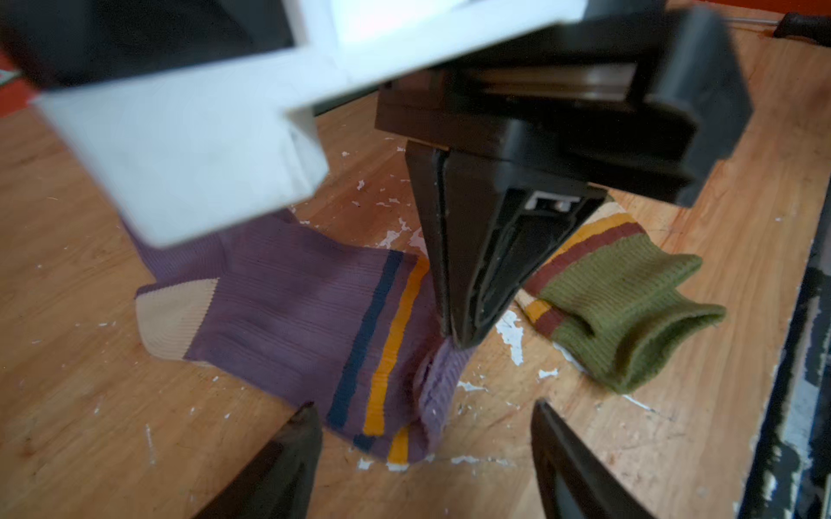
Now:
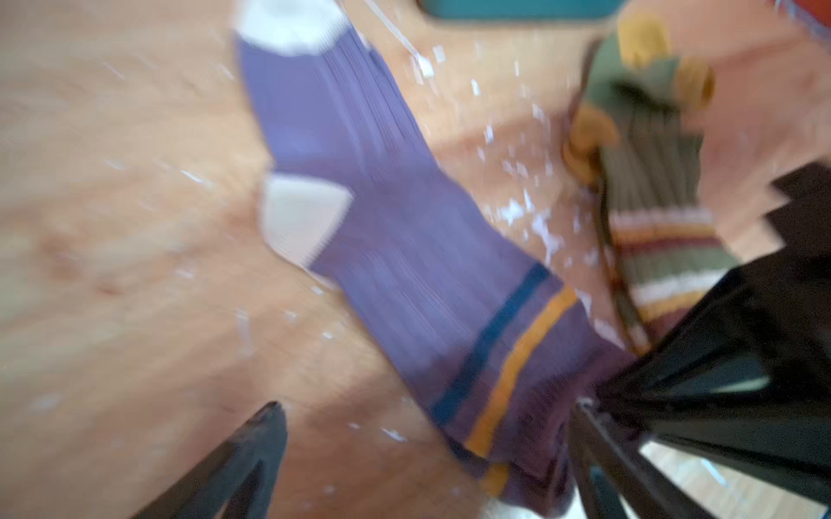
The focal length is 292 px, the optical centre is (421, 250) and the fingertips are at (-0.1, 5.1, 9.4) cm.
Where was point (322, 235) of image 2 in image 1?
[198, 324]
